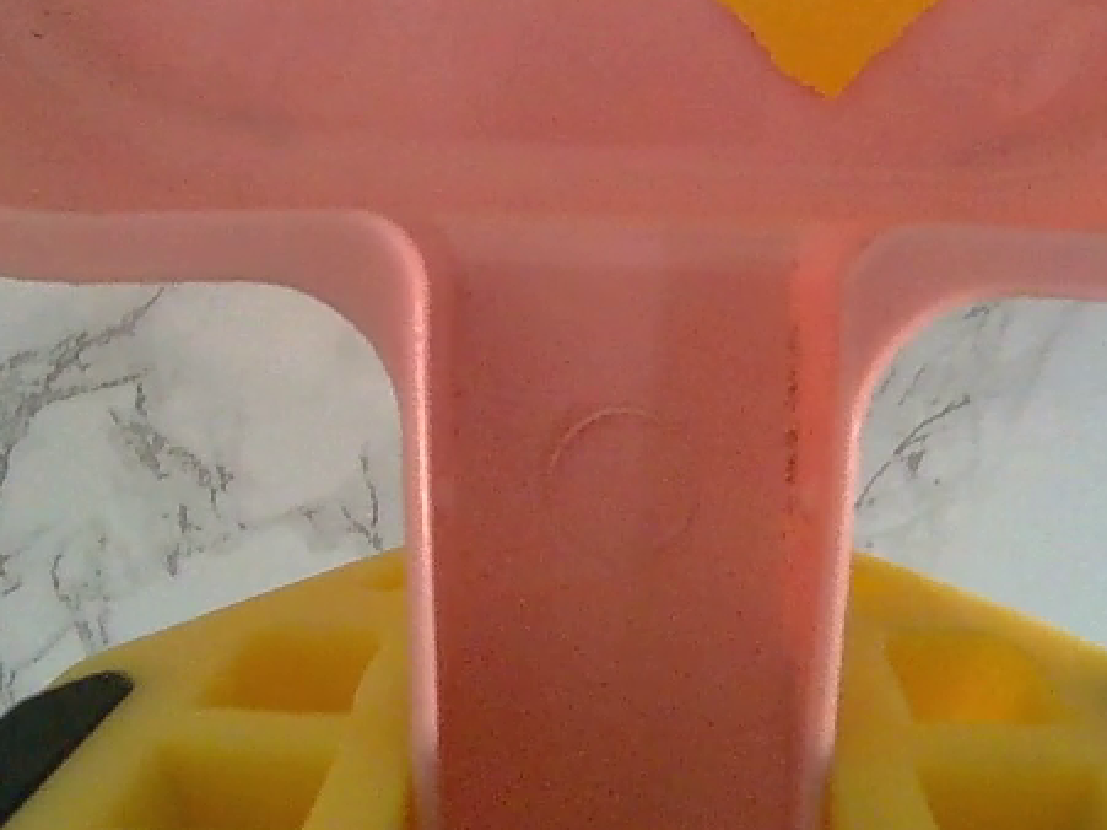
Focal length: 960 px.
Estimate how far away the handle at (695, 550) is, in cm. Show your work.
Actual span ≈ 2.7 cm
Endpoints: (413, 550), (848, 550)
Span in the image = 848 − 413 = 435 px
Distance from the camera = focal length × actual span ÷ span in the image = 960 × 2.7 ÷ 435 = 6.0 cm
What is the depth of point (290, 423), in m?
0.134
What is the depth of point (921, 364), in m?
0.137
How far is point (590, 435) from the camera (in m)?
0.059
